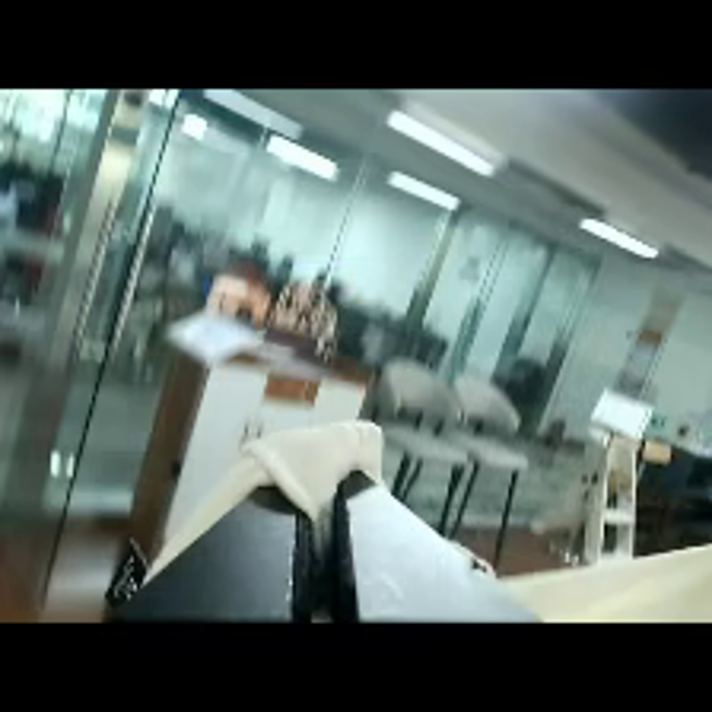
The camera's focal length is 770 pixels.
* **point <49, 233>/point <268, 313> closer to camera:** Point <49, 233>
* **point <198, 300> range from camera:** 3.45 m
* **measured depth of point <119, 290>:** 3.22 m
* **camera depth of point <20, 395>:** 3.19 m
